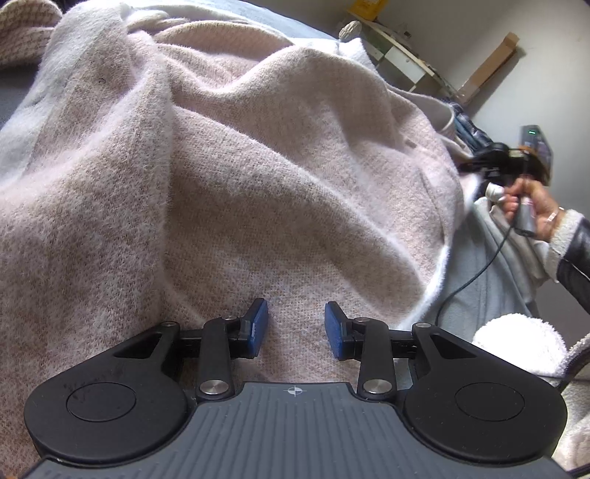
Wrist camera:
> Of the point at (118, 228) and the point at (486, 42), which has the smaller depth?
Depth-wise, of the point at (118, 228) and the point at (486, 42), the nearer is the point at (118, 228).
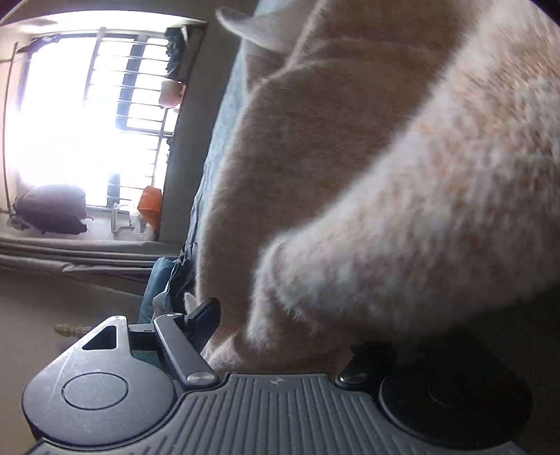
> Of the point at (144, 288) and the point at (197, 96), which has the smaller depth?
Depth-wise, of the point at (144, 288) and the point at (197, 96), the nearer is the point at (197, 96).
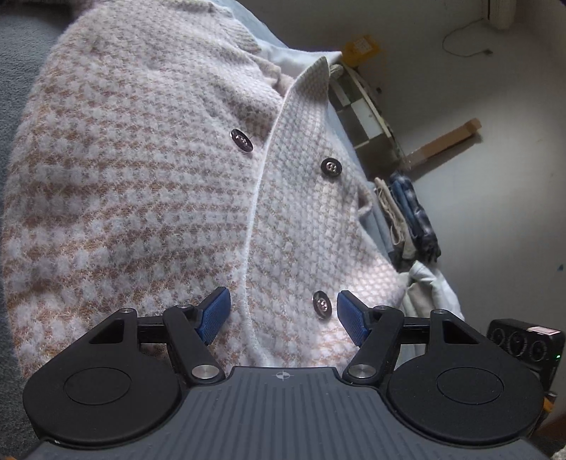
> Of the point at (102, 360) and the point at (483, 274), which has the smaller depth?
Depth-wise, of the point at (102, 360) and the point at (483, 274), the nearer is the point at (102, 360).
